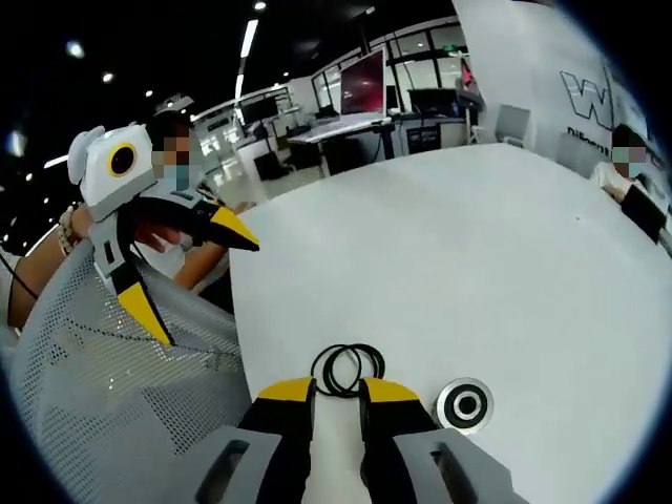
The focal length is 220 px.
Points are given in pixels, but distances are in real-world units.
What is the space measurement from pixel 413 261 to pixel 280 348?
0.167 metres

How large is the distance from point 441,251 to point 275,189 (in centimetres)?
318.9

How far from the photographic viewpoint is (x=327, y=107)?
14.219 ft

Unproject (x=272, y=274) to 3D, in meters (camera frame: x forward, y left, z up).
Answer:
(0.271, 0.083, -0.010)

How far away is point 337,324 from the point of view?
0.197m

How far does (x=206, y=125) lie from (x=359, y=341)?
5.676m

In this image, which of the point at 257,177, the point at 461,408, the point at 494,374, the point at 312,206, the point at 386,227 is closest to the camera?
the point at 461,408

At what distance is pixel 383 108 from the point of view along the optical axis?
19.69 inches

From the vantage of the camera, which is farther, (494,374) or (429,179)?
(429,179)

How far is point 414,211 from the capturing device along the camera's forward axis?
0.325 m

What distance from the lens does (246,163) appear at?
319.7 cm

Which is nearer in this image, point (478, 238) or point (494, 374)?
point (494, 374)

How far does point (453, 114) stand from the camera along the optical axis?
1743 millimetres

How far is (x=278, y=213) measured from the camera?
0.410 m

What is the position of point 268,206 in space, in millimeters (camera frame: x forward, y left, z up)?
(454, 152, 131)

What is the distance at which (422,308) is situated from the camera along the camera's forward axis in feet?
0.632

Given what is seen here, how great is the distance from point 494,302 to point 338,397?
16.6 cm
